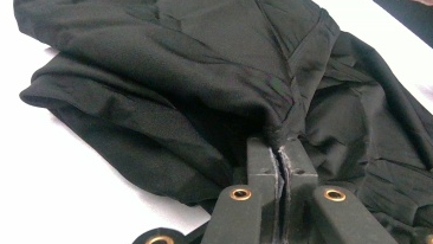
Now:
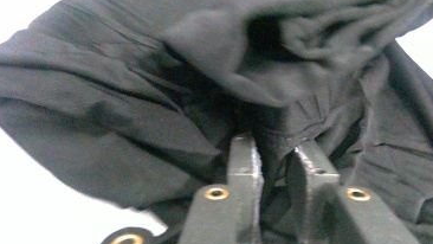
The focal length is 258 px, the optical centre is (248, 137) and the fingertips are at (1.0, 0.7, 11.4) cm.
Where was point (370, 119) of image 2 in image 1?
[371, 135]
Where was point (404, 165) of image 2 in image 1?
[399, 176]
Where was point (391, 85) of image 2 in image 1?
[385, 108]
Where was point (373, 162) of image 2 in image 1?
[374, 173]
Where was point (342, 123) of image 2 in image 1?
[350, 138]
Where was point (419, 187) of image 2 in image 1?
[413, 196]
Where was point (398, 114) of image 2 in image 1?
[392, 133]
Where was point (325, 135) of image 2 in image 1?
[333, 145]
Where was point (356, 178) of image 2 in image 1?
[363, 186]
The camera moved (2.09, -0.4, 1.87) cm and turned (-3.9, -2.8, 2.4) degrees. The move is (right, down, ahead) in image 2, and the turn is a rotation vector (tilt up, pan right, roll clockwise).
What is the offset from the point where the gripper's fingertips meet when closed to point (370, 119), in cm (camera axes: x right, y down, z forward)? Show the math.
Same point in image 1: (371, 135)
Lens distortion: small
Without the rotation = (371, 135) rotated by (3.9, 2.8, -2.4) degrees = (387, 112)
Disparity in x = 387 - 370 = 17 px
Pixels from centre = 387 - 248 = 139 px
Depth = (focal length · move right - pixels from centre · move ahead) / disparity = (258 · 2.09 - 139 · 1.87) / 17 = (539.22 - 259.93) / 17 = 279.29 / 17 = 16.4 cm
Right of the camera = (x - centre x) · depth / focal length = (370 - 248) · 16.4 / 258 = 7.8 cm
Down from the camera = (y - centre y) · depth / focal length = (119 - 137) · 16.4 / 258 = -1.1 cm
Offset = (right, down, depth) - fingertips = (7.8, -1.1, 16.4) - (1.0, 0.7, 11.4) = (6.8, -1.8, 5.0) cm
Between the fingers? no
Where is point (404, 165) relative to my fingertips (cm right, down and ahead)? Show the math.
Same point in image 1: (399, 176)
Lens distortion: small, but the shift is too small to rely on once the turn is undone
Estimated depth ≈ 15.1 cm
Right of the camera = (x - centre x) · depth / focal length = (404 - 248) · 15.1 / 258 = 9.1 cm
Down from the camera = (y - centre y) · depth / focal length = (165 - 137) · 15.1 / 258 = 1.6 cm
Offset = (right, down, depth) - fingertips = (9.1, 1.6, 15.1) - (1.0, 0.7, 11.4) = (8.1, 0.9, 3.7) cm
Between the fingers? no
